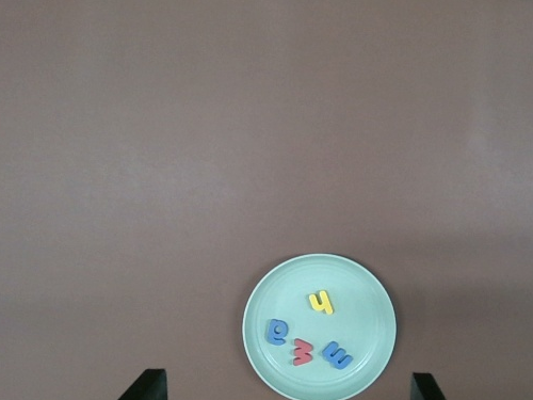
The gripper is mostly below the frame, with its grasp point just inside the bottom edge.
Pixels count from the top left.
* **the green plate at (349, 333) left/right of gripper:** right
* **approach-axis distance from the jaw tips to the green plate at (349, 333):** 38.9cm
